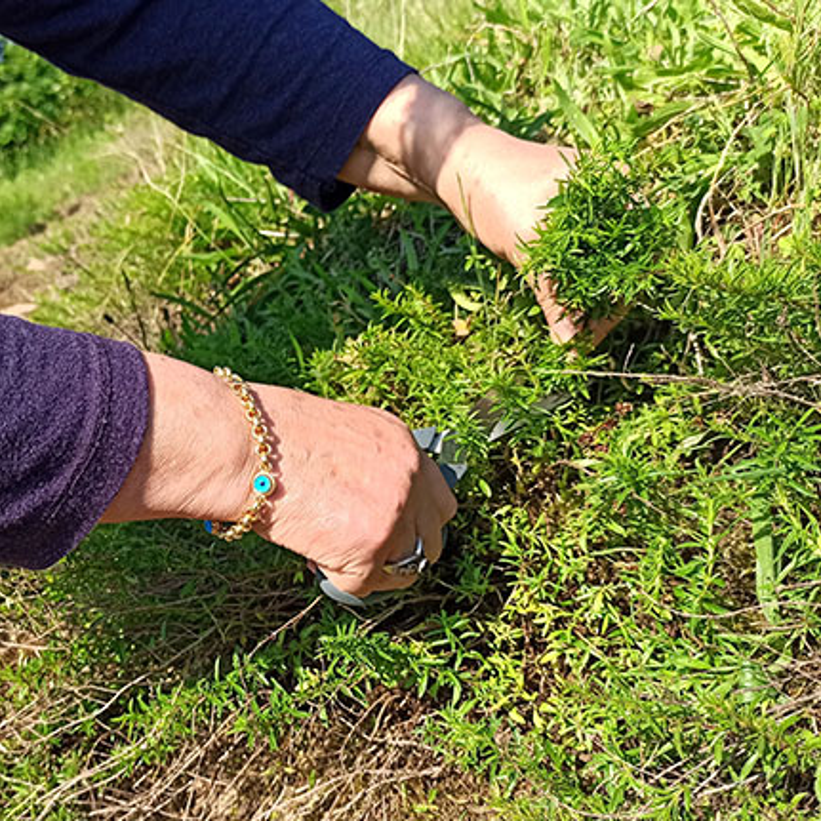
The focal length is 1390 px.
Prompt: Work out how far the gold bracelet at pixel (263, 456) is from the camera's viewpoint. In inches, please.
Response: 24.4 inches

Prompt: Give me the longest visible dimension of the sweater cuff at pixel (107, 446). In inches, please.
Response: 3.8 inches

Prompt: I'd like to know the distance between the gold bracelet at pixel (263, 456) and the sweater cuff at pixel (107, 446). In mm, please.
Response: 74 millimeters

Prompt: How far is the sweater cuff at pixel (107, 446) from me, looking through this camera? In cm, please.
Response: 58.6 centimeters

